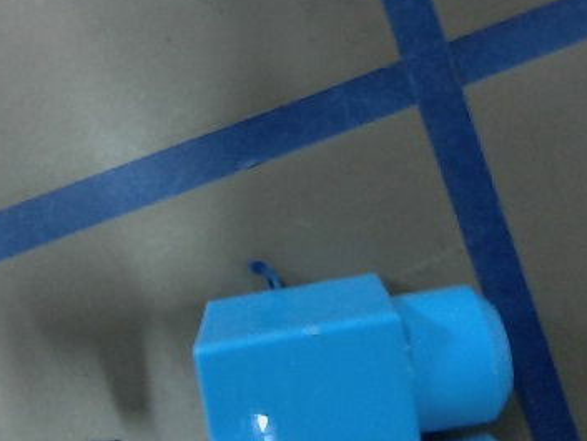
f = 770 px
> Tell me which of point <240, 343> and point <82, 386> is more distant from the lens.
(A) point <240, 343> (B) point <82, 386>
(B)
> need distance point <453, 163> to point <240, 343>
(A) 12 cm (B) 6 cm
(B)
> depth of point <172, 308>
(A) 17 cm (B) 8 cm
(A)
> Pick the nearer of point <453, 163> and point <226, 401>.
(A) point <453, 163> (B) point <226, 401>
(B)
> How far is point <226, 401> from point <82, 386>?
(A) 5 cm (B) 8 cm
(A)
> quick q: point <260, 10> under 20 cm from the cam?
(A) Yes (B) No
(A)
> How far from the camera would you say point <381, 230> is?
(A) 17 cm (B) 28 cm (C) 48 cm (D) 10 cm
(A)
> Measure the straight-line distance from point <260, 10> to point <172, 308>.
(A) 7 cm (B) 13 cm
(A)
